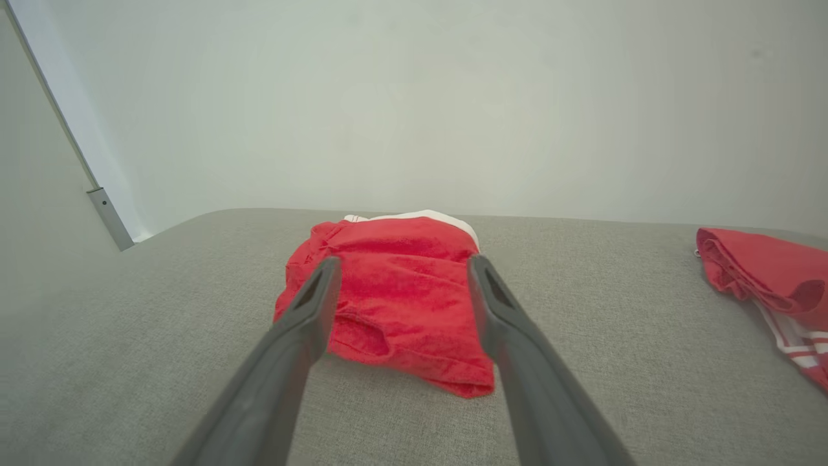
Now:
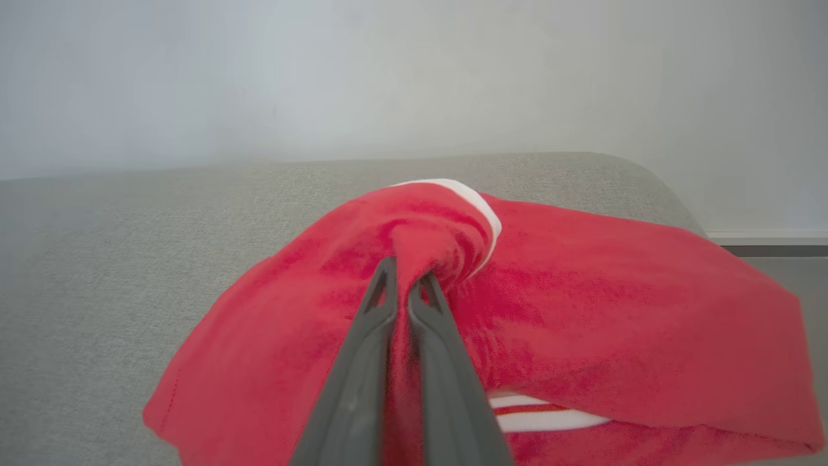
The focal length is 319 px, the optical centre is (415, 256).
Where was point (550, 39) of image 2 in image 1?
[730, 132]
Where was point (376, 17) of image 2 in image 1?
[589, 110]
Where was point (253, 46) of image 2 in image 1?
[487, 124]
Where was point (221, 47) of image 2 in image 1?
[462, 124]
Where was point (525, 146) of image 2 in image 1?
[697, 215]
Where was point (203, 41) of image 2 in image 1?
[450, 119]
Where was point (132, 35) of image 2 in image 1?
[400, 110]
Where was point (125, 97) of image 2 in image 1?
[372, 151]
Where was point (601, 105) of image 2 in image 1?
[772, 185]
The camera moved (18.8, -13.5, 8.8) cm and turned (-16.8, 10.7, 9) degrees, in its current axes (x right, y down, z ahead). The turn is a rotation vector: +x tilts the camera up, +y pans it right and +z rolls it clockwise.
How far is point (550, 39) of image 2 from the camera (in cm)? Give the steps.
In image 1: (730, 132)
Lens distortion: too large to triangulate
Estimated depth ≈ 36.9 cm
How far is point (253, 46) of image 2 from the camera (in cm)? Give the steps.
In image 1: (487, 124)
Lens distortion: small
Corrected for the turn = (487, 124) rotated by (16.8, -10.7, -9) degrees = (401, -7)
Parallax in x = 401 − 253 = 148 px
Pixels from centre = 401 − 415 = -14 px
Depth = (focal length × move right − pixels from centre × move ahead) / parallax = (319 × 18.8 − (-14) × 8.8) / 148 = (5997.2 − (-123.2)) / 148 = 6120.4 / 148 = 41.4 cm
